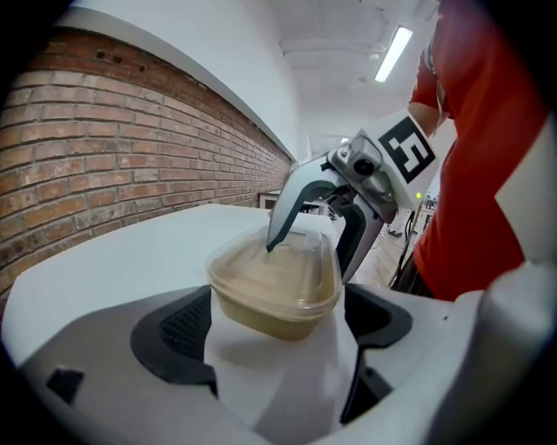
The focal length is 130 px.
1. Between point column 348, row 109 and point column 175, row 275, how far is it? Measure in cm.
I'd say 397.2 cm.
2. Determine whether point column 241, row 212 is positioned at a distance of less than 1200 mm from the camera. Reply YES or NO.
YES.
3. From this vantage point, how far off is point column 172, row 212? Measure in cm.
Around 55.8 cm.
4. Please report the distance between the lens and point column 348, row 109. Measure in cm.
About 234.2 cm from the camera.
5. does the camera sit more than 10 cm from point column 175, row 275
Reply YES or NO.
YES.
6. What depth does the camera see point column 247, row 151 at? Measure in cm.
Looks like 115.6 cm.
